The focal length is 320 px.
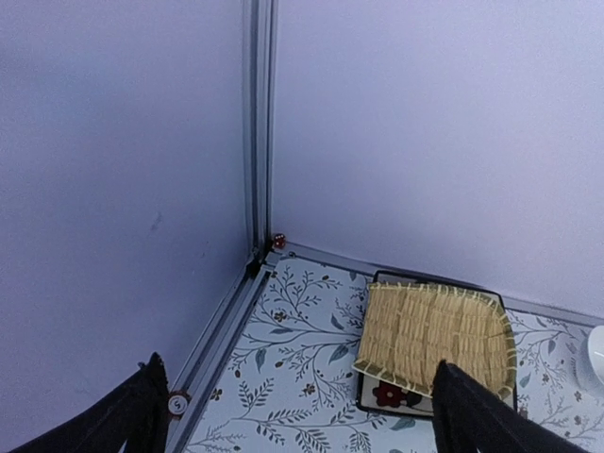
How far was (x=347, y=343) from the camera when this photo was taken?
1.265 ft

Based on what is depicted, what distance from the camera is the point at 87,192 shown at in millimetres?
184

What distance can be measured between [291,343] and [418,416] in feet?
0.581

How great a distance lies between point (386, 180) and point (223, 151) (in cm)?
21.2

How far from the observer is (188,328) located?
0.373m

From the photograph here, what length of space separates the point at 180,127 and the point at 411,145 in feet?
0.872

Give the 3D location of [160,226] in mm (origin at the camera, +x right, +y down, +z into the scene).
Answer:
(-129, 4, 282)

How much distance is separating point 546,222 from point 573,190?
0.062 metres

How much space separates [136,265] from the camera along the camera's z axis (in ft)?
0.843

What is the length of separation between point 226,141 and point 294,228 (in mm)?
202

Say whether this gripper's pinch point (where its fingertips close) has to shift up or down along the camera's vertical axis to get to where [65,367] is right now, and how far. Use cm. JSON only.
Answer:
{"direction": "down", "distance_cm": 5.8}

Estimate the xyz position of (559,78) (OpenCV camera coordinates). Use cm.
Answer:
(29.3, -16.2, 25.6)

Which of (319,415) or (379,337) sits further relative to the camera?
(379,337)

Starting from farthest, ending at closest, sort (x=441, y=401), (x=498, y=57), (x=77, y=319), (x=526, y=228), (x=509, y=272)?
(x=509, y=272)
(x=526, y=228)
(x=498, y=57)
(x=77, y=319)
(x=441, y=401)

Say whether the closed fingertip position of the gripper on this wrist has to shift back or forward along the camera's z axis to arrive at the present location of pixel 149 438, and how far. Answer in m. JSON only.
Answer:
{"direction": "back", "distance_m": 0.017}

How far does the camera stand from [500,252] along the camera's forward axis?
0.419 meters

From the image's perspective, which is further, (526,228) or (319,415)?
(526,228)

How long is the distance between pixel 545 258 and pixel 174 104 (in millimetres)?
530

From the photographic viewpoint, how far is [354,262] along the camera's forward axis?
505 millimetres

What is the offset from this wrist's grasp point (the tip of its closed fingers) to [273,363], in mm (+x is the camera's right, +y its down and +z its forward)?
(-32, 116, 264)

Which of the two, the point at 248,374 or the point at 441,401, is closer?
the point at 441,401

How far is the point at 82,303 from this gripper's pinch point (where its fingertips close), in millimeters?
193

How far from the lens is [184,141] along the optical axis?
0.923 ft

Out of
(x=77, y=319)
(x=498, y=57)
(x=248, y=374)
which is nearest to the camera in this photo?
(x=77, y=319)

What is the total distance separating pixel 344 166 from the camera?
421mm

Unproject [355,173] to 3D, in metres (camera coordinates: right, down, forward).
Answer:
(0.074, -0.066, 0.422)

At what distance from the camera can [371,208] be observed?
1.470 ft
